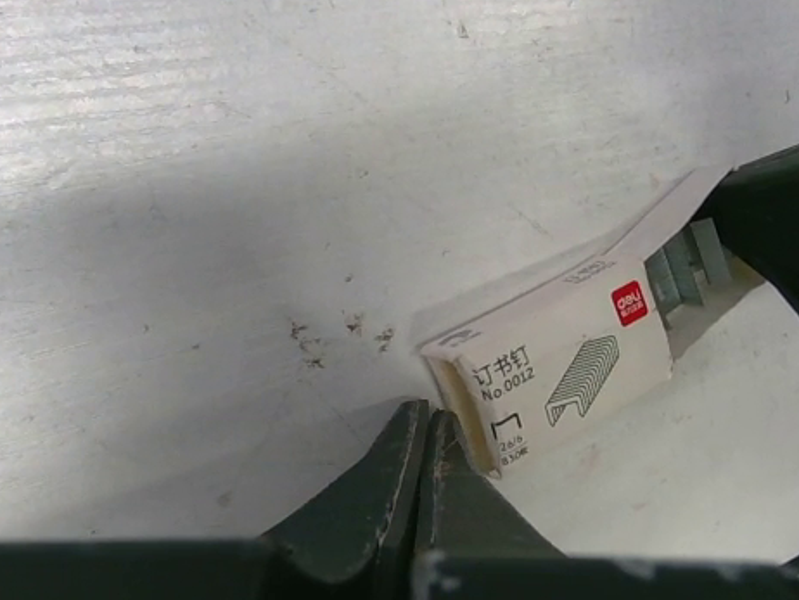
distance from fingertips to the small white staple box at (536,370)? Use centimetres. About 2.7cm straight-line.
